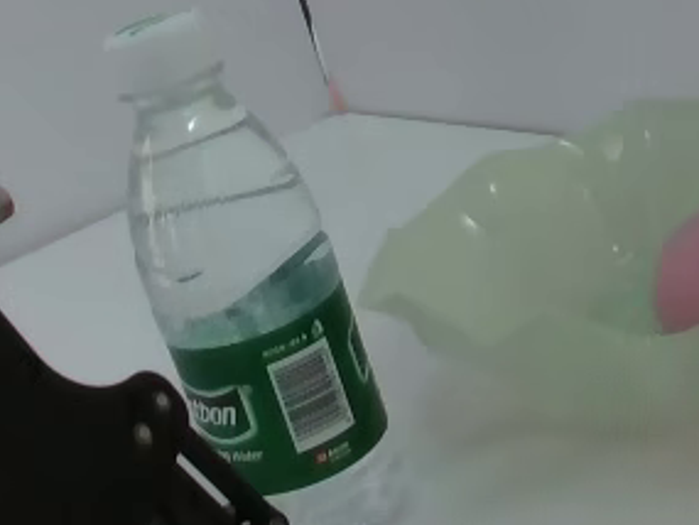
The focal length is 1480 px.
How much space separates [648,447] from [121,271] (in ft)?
1.365

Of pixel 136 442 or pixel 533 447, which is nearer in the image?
pixel 136 442

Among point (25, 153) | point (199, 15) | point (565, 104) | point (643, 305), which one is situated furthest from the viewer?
point (25, 153)

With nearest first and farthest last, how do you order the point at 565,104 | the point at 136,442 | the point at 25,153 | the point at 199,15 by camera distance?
the point at 136,442, the point at 199,15, the point at 565,104, the point at 25,153

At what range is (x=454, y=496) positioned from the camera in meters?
0.495

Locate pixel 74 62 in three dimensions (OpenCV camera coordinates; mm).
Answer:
(-168, -123, 920)

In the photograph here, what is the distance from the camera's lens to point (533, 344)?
46.3cm

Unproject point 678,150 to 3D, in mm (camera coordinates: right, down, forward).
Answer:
(136, -46, 606)

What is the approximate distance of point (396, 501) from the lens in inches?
19.47

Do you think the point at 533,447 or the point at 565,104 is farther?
the point at 565,104

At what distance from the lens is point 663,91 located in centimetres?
72.7

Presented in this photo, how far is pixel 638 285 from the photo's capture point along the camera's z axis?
0.577m

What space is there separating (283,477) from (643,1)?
1.139ft

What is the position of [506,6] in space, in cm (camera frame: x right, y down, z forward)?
(8.6, -14.0, 80.1)

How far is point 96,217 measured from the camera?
94.5cm

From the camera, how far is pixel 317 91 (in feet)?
3.296

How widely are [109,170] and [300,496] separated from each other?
1.662ft

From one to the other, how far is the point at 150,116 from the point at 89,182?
0.498 metres

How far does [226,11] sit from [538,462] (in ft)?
1.761

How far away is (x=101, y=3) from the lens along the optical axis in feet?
3.023

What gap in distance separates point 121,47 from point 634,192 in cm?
25.1

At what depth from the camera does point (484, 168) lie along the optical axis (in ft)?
2.031

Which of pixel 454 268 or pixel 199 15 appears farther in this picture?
pixel 454 268
